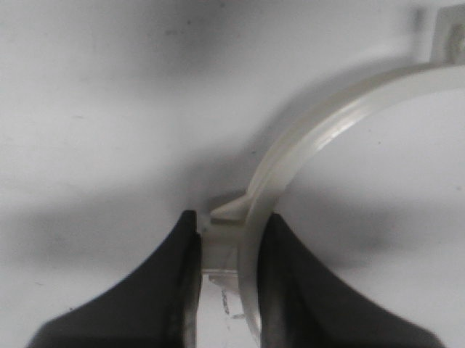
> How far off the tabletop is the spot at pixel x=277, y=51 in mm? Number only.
0
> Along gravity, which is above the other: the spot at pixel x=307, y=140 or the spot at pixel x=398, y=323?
spot at pixel x=398, y=323
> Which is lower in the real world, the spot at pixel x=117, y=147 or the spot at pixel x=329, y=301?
spot at pixel x=117, y=147
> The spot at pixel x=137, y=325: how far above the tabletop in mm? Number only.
68
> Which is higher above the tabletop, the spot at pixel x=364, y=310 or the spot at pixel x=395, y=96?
spot at pixel x=364, y=310
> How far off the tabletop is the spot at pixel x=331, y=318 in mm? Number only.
67
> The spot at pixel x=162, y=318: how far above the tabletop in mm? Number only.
66
